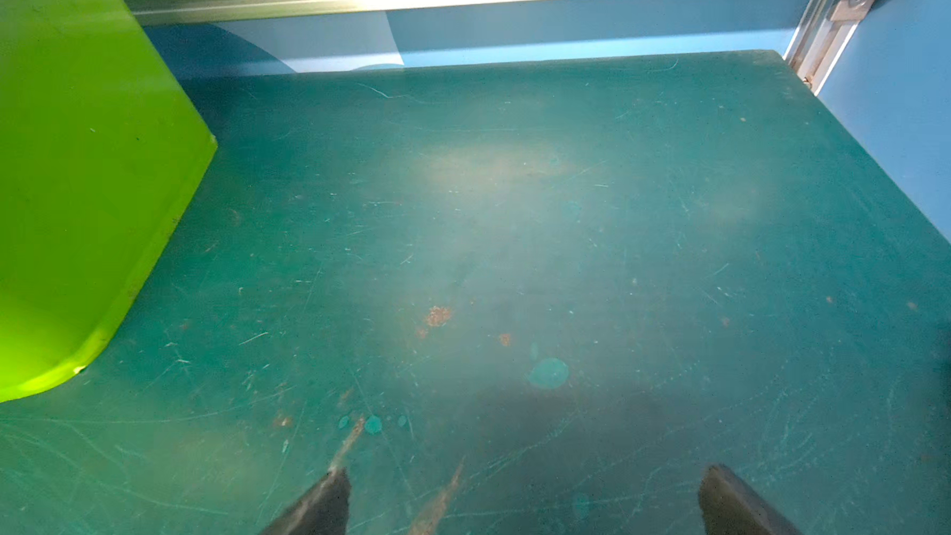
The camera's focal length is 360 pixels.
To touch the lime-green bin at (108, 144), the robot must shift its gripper 24.5 centimetres to the left, 5.9 centimetres up and 17.1 centimetres forward.
